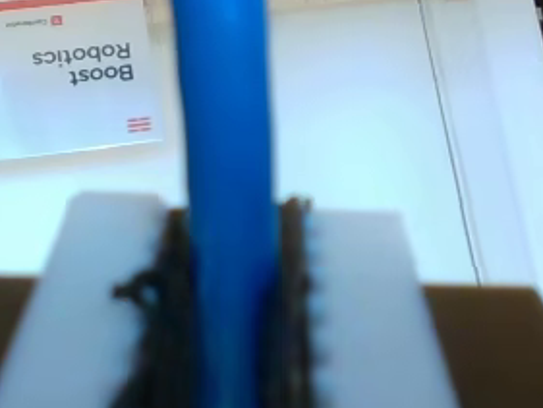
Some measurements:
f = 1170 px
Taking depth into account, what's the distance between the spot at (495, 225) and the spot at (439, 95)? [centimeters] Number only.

21

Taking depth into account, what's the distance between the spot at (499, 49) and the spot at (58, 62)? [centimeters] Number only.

63

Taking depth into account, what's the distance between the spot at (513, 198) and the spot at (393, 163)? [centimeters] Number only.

17

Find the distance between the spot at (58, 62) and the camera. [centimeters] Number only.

154

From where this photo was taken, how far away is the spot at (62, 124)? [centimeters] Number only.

152

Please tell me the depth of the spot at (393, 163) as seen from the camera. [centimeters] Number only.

164

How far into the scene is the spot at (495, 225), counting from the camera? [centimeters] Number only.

161

